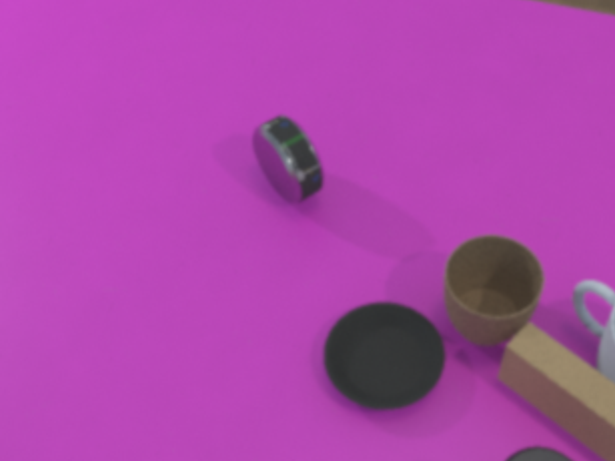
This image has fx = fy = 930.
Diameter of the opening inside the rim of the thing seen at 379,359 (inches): 4.0 inches
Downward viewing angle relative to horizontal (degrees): 54°
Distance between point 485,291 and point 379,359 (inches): 5.0 inches
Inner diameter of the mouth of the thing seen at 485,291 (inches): 3.3 inches
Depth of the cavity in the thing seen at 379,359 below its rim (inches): 0.5 inches
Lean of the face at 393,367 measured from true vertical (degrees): 90°
